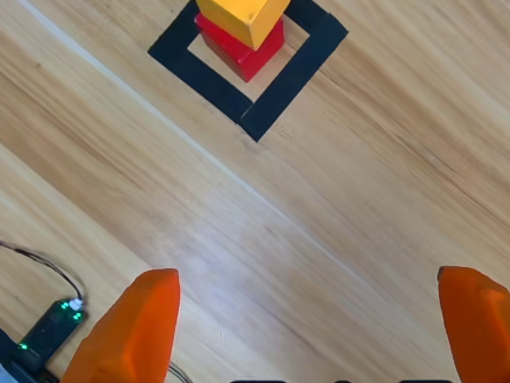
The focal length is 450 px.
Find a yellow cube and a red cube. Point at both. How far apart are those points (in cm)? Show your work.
Yellow cube: at (244, 2), depth ~ 24.0 cm
Red cube: at (244, 60), depth ~ 28.4 cm
Offset across the image ~ 1.3 cm
Depth offset = 28.4 - 24.0 = 4.4 cm
Straight-line distance = sqrt(offset across the image**2 + depth offset**2) = sqrt(1.3**2 + 4.4**2) = 4.6 cm
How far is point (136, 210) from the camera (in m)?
0.33
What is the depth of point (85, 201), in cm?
32.7
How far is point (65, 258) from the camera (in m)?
0.33
